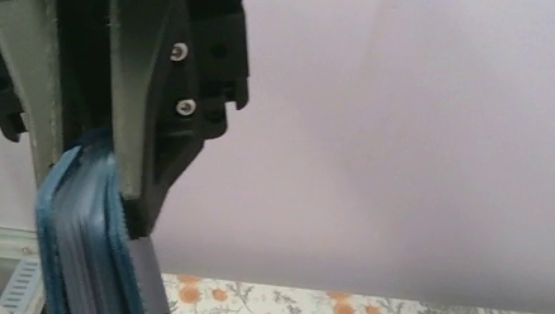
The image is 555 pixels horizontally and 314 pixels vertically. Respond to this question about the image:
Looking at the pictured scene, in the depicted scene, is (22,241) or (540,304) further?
(540,304)

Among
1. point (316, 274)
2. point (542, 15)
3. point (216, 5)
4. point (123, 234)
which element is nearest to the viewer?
point (123, 234)

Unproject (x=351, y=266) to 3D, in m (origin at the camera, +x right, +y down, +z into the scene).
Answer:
(0.102, 0.154, 0.771)

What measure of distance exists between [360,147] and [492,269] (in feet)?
0.906

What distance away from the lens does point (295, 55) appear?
0.609 metres

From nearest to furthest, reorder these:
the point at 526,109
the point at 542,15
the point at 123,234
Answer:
the point at 123,234 → the point at 542,15 → the point at 526,109

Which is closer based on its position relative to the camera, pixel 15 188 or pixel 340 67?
pixel 340 67

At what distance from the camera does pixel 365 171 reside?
0.689 m

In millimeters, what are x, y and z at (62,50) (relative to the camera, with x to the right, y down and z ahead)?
(-63, -31, 156)

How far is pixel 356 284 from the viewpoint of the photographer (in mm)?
789

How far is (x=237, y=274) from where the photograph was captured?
2.557 ft

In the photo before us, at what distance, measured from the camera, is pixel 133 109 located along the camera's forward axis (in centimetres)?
14.2

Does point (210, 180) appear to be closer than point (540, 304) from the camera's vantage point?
Yes

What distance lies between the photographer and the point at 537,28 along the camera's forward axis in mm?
602

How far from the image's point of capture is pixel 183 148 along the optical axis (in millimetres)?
182

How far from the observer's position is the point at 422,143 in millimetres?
671

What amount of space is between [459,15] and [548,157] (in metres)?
0.215

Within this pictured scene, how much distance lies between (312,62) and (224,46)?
0.424 m

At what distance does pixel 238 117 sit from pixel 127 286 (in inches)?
21.21

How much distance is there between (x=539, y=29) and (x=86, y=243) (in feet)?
1.953

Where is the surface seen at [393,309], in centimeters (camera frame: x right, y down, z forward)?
(15.2, 20.4, 73.2)

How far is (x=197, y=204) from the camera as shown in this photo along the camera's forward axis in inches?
28.09
